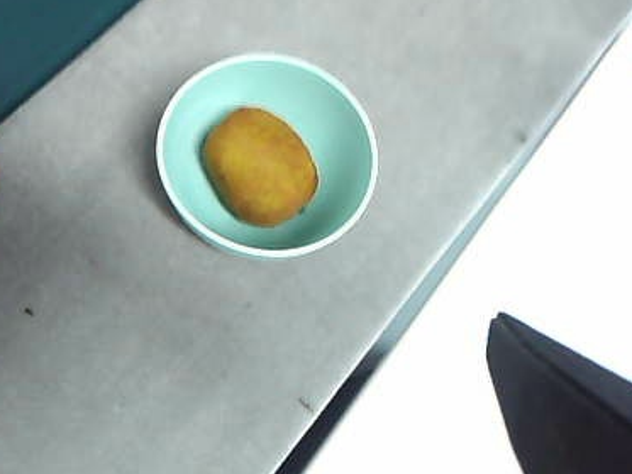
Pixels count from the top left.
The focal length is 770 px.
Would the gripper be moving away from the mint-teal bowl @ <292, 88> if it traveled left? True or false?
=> true
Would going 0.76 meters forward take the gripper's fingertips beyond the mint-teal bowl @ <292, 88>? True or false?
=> true
